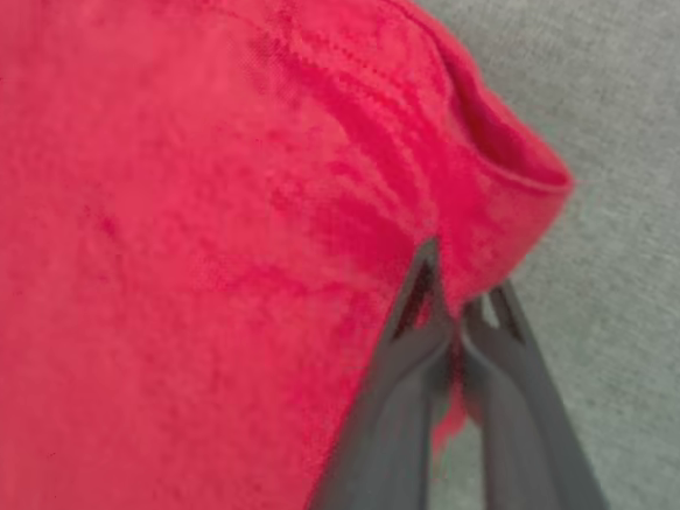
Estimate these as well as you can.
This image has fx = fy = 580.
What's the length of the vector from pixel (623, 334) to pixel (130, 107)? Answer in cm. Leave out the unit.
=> 13.0
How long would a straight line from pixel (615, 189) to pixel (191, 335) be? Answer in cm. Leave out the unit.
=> 10.7
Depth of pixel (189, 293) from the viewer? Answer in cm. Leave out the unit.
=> 14.4
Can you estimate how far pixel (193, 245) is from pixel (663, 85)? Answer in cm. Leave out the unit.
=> 12.2
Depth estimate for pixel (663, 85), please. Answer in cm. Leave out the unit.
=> 12.9
